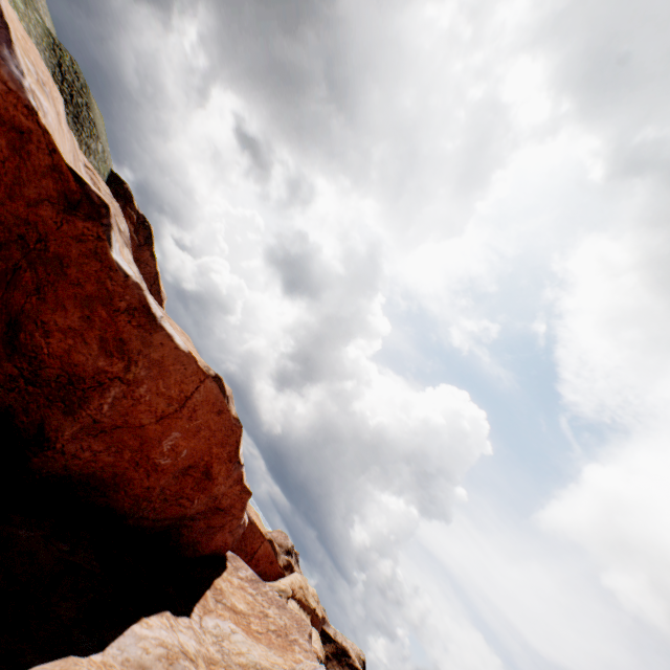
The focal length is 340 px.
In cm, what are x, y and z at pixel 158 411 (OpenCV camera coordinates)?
(-822, 359, 1562)

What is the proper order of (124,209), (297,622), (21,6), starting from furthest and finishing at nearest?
(124,209) → (21,6) → (297,622)

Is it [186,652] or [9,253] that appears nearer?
[9,253]

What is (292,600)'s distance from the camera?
1510 inches

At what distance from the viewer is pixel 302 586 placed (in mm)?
40844

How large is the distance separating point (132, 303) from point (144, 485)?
34.3 ft

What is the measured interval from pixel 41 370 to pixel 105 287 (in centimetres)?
425

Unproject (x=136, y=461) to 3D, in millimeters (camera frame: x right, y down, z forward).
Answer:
(-9845, 6260, 16625)

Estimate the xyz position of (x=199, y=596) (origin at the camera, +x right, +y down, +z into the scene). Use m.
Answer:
(-8.75, 16.85, 21.61)

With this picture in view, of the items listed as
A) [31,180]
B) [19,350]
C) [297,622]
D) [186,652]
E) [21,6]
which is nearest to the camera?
[31,180]

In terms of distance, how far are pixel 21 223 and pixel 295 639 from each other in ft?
94.2

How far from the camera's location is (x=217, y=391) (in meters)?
17.3

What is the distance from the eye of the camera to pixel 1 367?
13102 millimetres

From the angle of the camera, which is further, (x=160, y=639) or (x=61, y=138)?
(x=61, y=138)

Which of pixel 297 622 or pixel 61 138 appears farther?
pixel 297 622

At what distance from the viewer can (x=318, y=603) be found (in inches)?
1711

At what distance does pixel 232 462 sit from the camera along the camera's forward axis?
20.9 metres

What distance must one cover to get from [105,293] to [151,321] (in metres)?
1.88

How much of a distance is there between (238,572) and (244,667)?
418 inches

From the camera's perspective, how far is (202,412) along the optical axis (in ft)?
56.0

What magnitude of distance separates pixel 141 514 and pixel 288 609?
14.9 metres

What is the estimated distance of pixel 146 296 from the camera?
13.3 m

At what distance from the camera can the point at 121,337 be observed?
13359 mm
